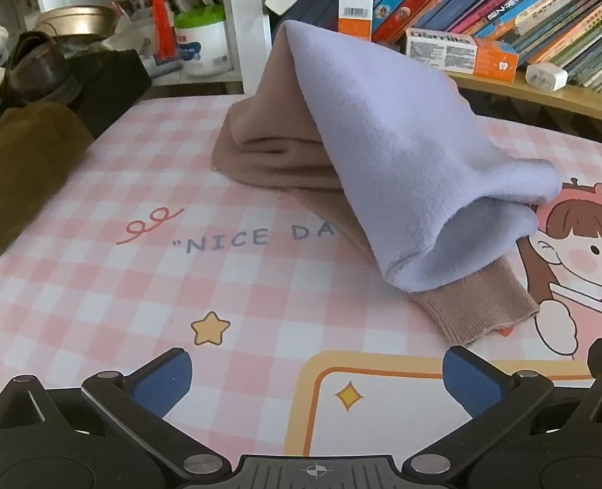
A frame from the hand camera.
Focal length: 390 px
**Question:** Can you tell me which is farther away, the lavender garment at (411, 174) or the pink checked tablecloth at (265, 304)? Answer in a sentence.
**Answer:** Comparing the pink checked tablecloth at (265, 304) and the lavender garment at (411, 174), the more distant object is the pink checked tablecloth.

**Question:** Estimate the camera's range to the cuff at (479, 309). Roughly is fine. Answer in a sentence.
**Answer:** The cuff at (479, 309) lies at roughly 227 mm from the camera.

**Question:** What is the depth value of the point at (259, 317)? Roughly is fine. Answer in a sentence.
**Answer:** The image puts the point at (259, 317) at a depth of 244 mm.

**Question:** What's the distance to the point at (404, 326) from the camera position? Roughly is fine. Answer in a sentence.
**Answer:** Relative to the camera, the point at (404, 326) sits at a depth of 232 mm.

**Question:** Which is nearer to us in this shot, the point at (137, 231) or the point at (382, 248)? Answer in a sentence.
**Answer:** Between the point at (137, 231) and the point at (382, 248), the one more in the foreground is the point at (382, 248).

**Question:** If I'm looking through this camera, how far away is the point at (379, 145)? Roughly is fine. Answer in a sentence.
**Answer:** Judging by eye, the point at (379, 145) is 209 mm from the camera.

**Question:** What's the camera depth reading for the point at (422, 488)? Roughly is fine. Answer in a sentence.
**Answer:** In this image, the depth of the point at (422, 488) is roughly 51 mm.

